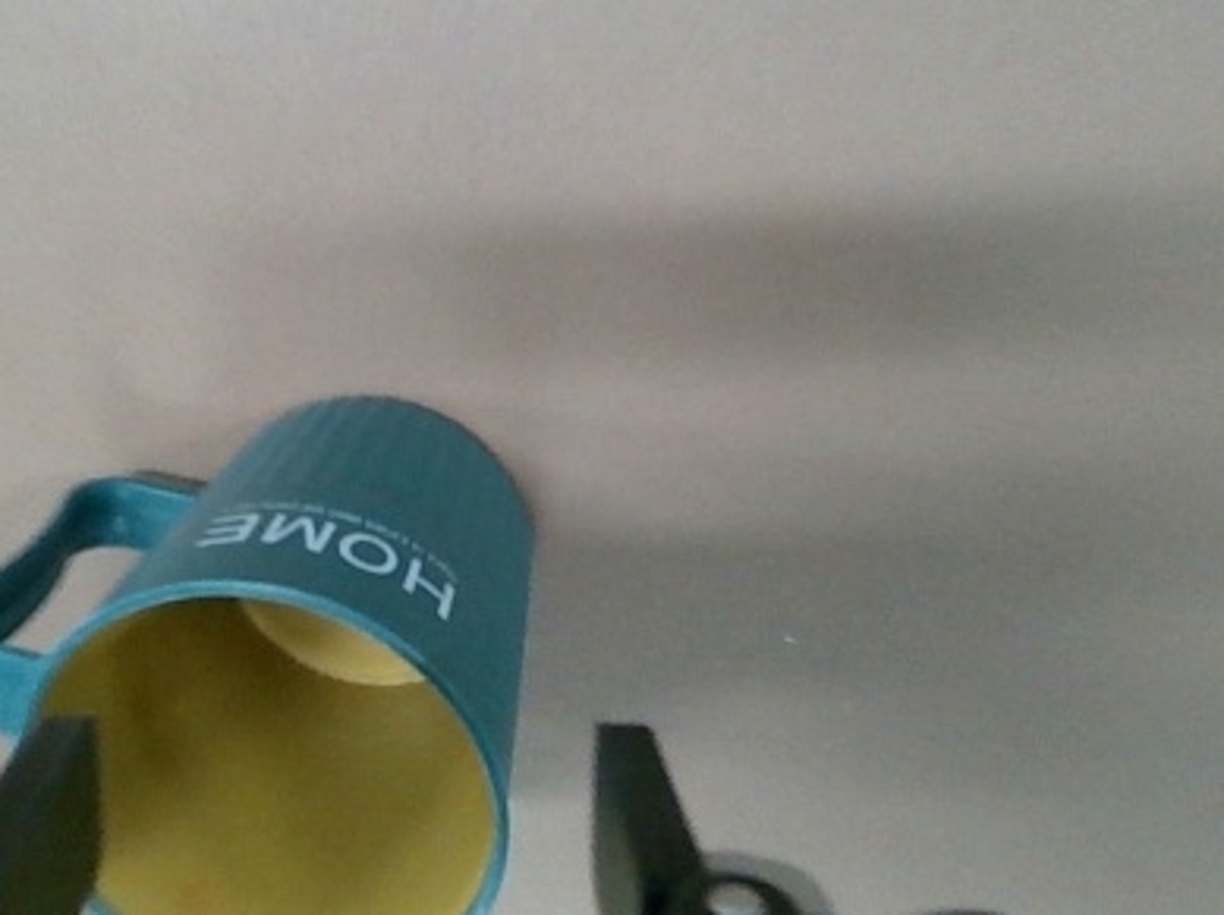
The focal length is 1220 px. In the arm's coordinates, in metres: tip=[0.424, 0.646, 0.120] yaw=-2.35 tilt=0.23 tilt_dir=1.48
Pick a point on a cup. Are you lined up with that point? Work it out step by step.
Cup: pixel (335, 661)
Spot straight below the gripper: (473, 464)
Gap right in the picture ≈ -0.032 m
Gap up in the picture ≈ -0.047 m
Picture right, in the arm's axes = (cos(yaw), sin(yaw)) = (cos(-2.35), sin(-2.35)) = (-0.703, -0.711)
Picture up, in the arm's axes = (-sin(yaw), cos(yaw)) = (0.711, -0.703)
Move = gap right × picture right + gap up × picture up = -0.032 × (-0.703, -0.711) + (-0.047) × (0.711, -0.703) = (-0.011, 0.056) m
Goal = tip + move = (0.424, 0.646) + (-0.011, 0.056) = (0.413, 0.702) m
Length of the move = √((-0.011)² + 0.056²) = 0.057 m
Lined up (within 0.02 m)? 0.057 ≥ 0.02, so no
